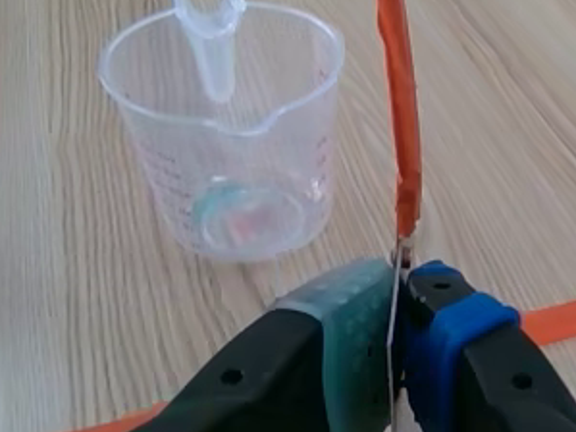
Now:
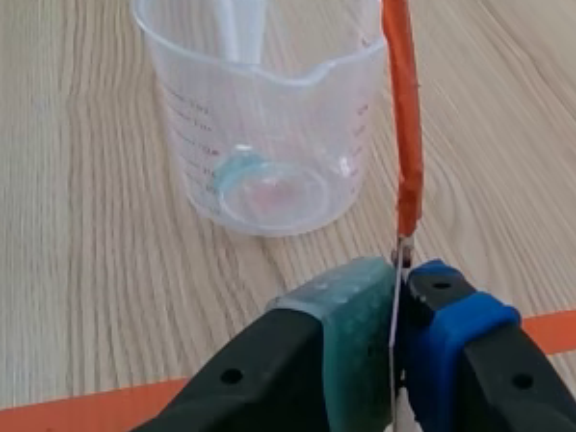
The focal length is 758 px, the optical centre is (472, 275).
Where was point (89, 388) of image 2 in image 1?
[90, 421]
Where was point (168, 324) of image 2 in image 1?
[159, 356]
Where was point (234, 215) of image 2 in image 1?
[216, 244]
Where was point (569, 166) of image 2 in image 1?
[535, 166]
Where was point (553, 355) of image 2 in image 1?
hidden
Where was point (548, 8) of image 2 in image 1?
[517, 1]
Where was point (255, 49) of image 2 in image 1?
[223, 84]
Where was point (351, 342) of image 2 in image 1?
on the gripper
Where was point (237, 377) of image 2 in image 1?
on the gripper
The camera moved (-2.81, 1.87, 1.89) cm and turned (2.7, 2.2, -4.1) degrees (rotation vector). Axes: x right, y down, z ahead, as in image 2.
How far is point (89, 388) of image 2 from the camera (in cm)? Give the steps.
Same point in image 1: (90, 421)
Lens distortion: small
With the camera's turn undone = (90, 421) rotated by (-2.7, -2.2, 4.1) degrees = (38, 432)
Disparity in x = 38 - 89 = -51 px
Pixels from centre = 38 - 472 = -434 px
Depth = (focal length · move right - pixels from centre · move ahead) / disparity = (758 · (-2.81) - (-434) · 1.89) / (-51) = (-2129.98 - (-820.26)) / (-51) = -1309.72 / (-51) = 25.7 cm
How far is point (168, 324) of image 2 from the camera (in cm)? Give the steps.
Same point in image 1: (159, 356)
Lens distortion: small
With the camera's turn undone = (159, 356) rotated by (-2.7, -2.2, 4.1) degrees = (116, 370)
Disparity in x = 116 - 168 = -52 px
Pixels from centre = 116 - 472 = -356 px
Depth = (focal length · move right - pixels from centre · move ahead) / disparity = (758 · (-2.81) - (-356) · 1.89) / (-52) = (-2129.98 - (-672.84)) / (-52) = -1457.14 / (-52) = 28.0 cm
